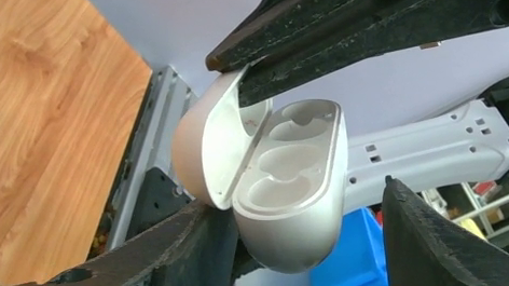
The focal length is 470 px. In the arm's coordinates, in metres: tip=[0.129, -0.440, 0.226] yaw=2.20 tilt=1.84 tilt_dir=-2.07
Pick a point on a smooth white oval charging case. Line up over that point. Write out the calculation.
Smooth white oval charging case: at (260, 161)
Going straight down, the gripper lands at: (310, 187)
Offset right in the image ≈ -0.024 m
Offset up in the image ≈ -0.022 m (measured parallel to the ground, though from here the point appears above the landing spot)
Image right, in the arm's axes = (cos(yaw), sin(yaw)) = (cos(2.20), sin(2.20)) = (-0.589, 0.808)
Image up, in the arm's axes = (-sin(yaw), cos(yaw)) = (-0.808, -0.589)
Move = offset right × image right + offset up × image up = -0.024 × (-0.589, 0.808) + (-0.022) × (-0.808, -0.589) = (0.032, -0.006) m
Goal = tip + move = (0.129, -0.440) + (0.032, -0.006) = (0.161, -0.446) m
Length of the move = √(0.032² + (-0.006)²) = 0.033 m
Lined up before moving (within 0.02 m)? 0.033 ≥ 0.02, so no
